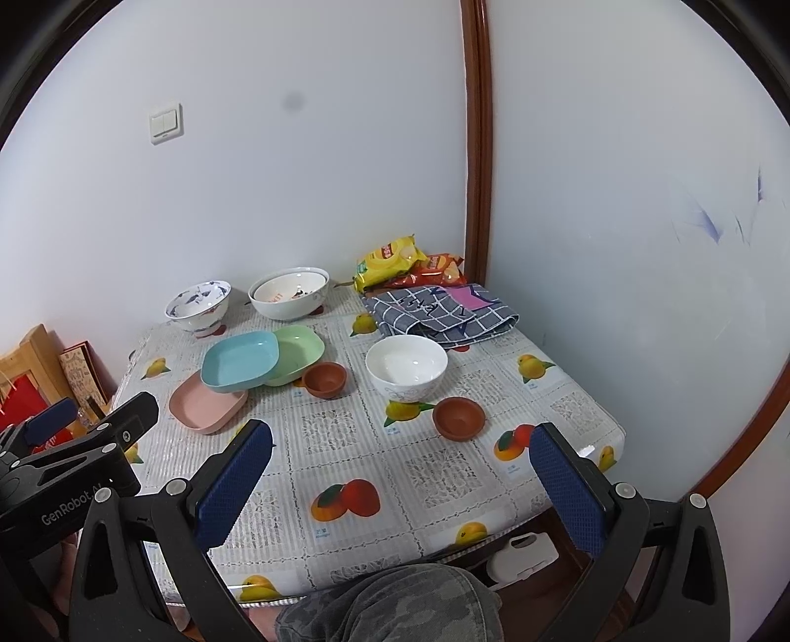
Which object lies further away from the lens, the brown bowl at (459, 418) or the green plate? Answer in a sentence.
That's the green plate.
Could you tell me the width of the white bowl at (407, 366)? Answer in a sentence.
It measures about 119 millimetres.
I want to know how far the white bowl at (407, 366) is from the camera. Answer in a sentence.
It's 501 millimetres away.
